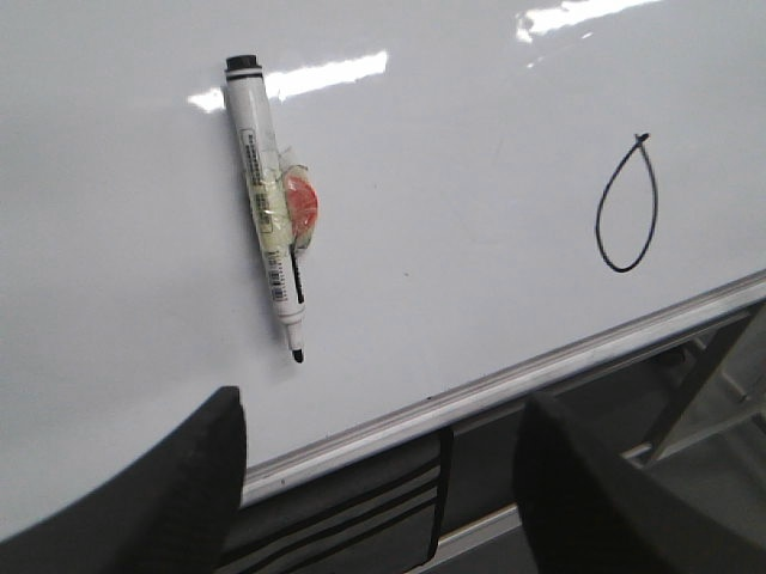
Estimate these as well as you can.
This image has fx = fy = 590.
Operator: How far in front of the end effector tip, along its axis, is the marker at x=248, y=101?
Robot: around 5.9 in
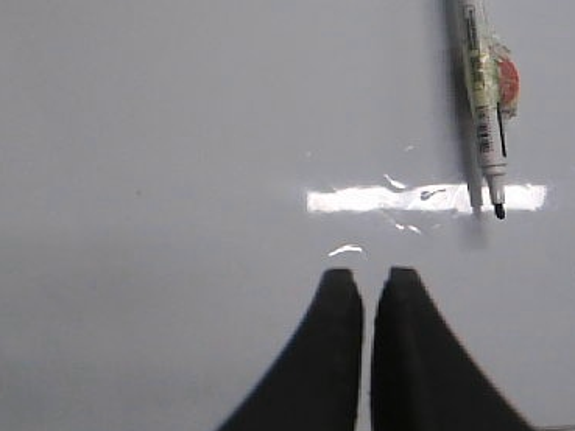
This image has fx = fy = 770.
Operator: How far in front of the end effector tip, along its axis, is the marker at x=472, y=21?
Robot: around 11.3 in
